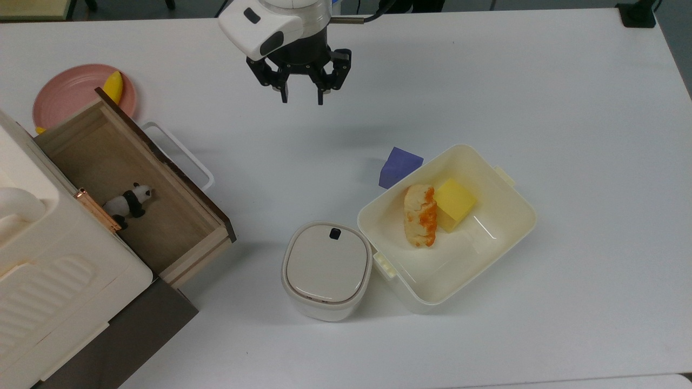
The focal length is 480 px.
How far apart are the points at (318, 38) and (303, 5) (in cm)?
7.0
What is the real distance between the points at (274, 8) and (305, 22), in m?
0.037
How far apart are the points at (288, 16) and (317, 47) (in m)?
0.078
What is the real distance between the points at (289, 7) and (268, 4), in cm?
2.2
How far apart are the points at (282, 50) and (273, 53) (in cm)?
2.1
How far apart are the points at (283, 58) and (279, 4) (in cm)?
9.5
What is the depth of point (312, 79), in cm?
65.5
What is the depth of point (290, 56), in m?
0.584
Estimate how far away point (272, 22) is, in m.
0.509
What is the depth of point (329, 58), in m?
0.626
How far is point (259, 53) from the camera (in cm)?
52.0
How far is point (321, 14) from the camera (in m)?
0.528
